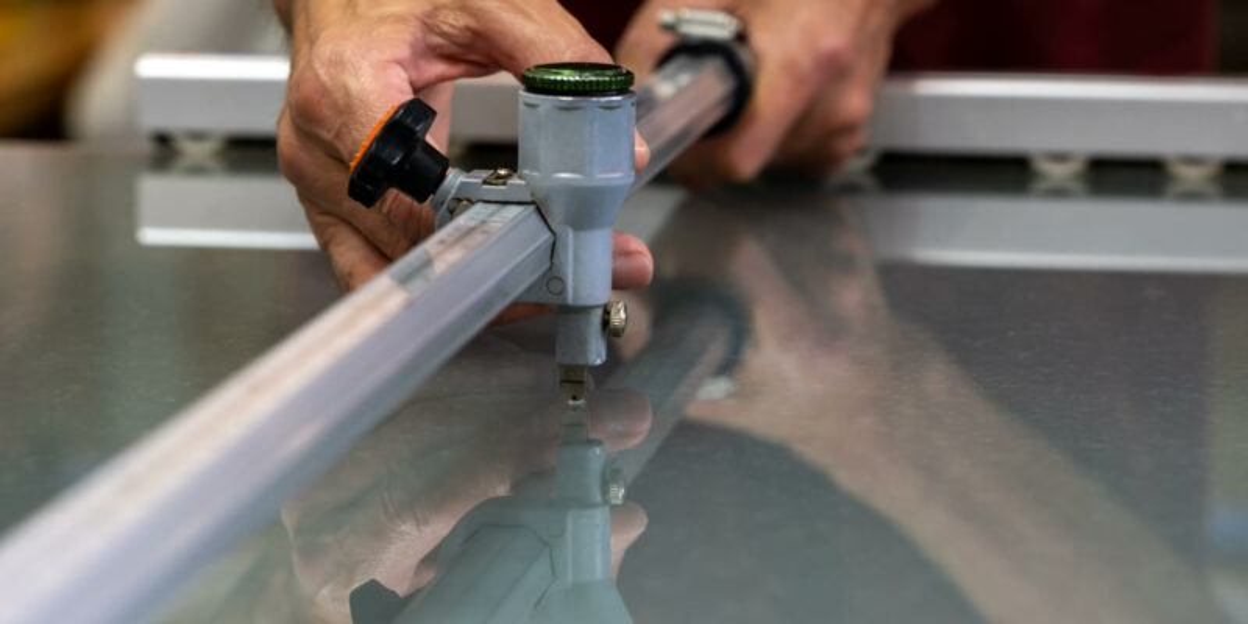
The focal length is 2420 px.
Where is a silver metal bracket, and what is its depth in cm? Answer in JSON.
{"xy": [478, 192], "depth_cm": 60.1}
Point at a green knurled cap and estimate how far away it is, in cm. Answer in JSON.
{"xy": [576, 78], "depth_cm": 59.3}
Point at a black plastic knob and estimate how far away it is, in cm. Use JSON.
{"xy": [398, 158], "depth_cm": 58.9}
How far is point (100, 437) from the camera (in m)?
0.59
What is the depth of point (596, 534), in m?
0.54
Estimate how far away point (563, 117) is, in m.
0.60
